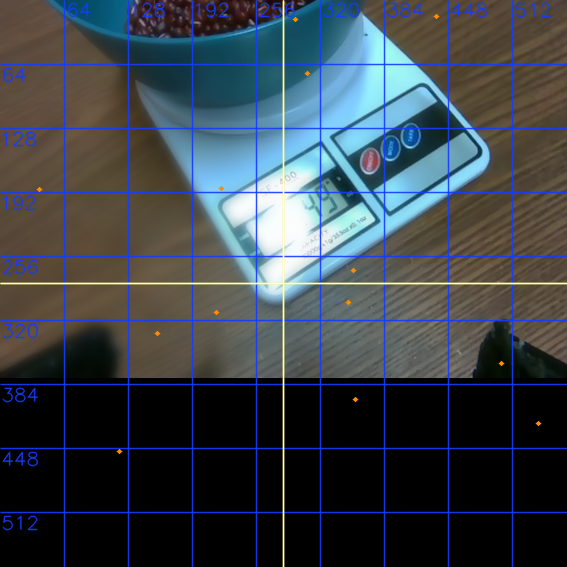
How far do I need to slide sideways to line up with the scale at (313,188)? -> right by 0.6 cm
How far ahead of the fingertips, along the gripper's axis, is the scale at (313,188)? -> 12.1 cm
